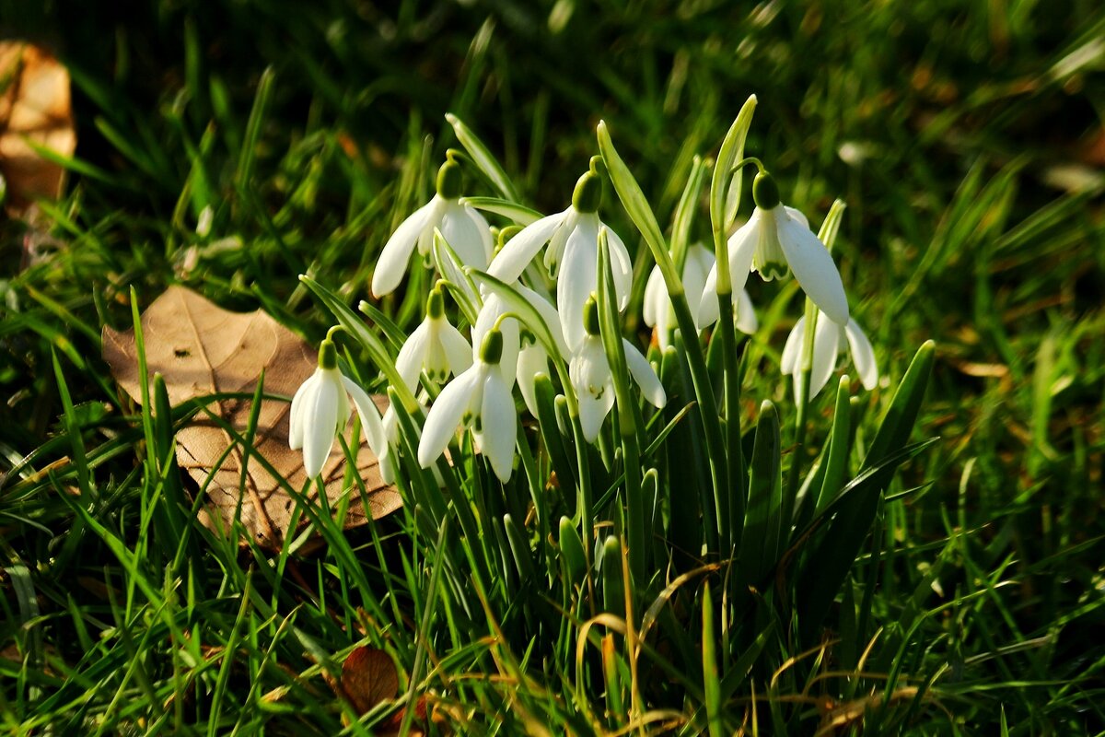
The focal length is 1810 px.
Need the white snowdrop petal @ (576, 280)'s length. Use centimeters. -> About 2 centimeters.
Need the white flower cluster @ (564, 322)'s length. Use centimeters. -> About 10 centimeters.
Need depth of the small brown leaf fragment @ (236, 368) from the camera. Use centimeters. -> About 41 centimeters.
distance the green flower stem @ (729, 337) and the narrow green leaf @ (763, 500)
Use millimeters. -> About 34 millimeters.
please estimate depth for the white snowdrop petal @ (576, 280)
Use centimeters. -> About 31 centimeters.
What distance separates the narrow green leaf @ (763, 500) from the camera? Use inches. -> About 13 inches.
